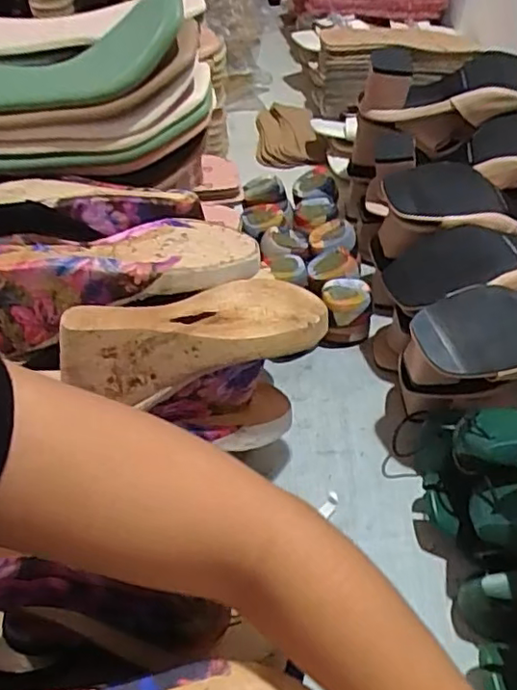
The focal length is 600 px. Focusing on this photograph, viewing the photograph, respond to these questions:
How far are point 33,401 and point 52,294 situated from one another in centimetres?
30.2

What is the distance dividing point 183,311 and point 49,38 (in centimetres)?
37.2

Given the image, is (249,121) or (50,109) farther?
(249,121)

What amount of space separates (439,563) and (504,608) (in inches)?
3.62

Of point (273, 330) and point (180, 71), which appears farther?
point (180, 71)

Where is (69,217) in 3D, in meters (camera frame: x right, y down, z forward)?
(-0.169, -0.113, 0.549)

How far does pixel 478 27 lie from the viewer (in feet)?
3.379

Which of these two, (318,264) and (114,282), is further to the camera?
(318,264)

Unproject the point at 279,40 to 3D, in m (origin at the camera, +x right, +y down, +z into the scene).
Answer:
(0.041, -0.569, 1.168)

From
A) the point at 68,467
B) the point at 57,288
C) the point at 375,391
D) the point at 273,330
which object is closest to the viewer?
the point at 68,467

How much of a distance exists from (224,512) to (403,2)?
44.56 inches

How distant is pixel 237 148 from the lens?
1.039m

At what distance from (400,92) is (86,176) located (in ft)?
1.249

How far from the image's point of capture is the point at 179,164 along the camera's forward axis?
1.997 ft

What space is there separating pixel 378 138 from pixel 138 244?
1.446ft

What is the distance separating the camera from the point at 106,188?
569mm

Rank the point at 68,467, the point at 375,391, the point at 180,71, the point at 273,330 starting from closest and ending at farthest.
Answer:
the point at 68,467, the point at 273,330, the point at 180,71, the point at 375,391

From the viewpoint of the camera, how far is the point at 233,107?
1.165m

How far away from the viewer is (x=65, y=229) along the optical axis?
1.823 feet

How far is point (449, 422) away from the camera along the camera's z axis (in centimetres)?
57.0

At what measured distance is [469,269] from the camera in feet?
1.975

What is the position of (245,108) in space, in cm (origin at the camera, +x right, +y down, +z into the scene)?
(-2.3, -44.6, 117.0)

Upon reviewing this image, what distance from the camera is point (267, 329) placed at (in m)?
0.457
